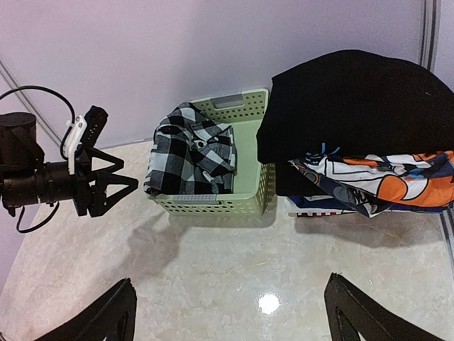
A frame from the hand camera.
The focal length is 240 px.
remaining TCP advance to the black cloth near (362, 102) ... 212 mm
sideways offset of the black cloth near (362, 102) from fingertips ... 168 mm to the right
up-down alignment to the black cloth near (362, 102), tool frame ... 53 mm up
